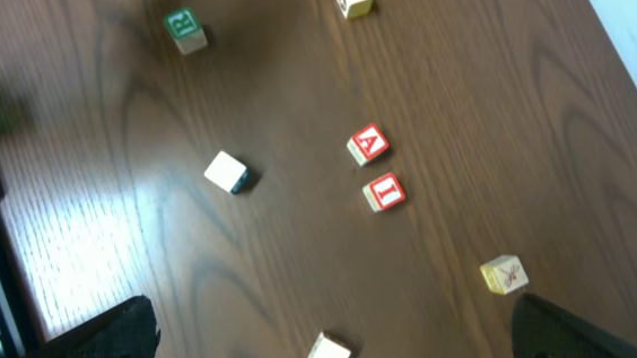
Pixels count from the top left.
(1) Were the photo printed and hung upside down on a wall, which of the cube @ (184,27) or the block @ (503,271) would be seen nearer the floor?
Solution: The cube
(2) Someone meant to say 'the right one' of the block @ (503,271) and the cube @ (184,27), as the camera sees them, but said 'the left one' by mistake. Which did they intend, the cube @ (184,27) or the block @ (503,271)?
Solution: The block
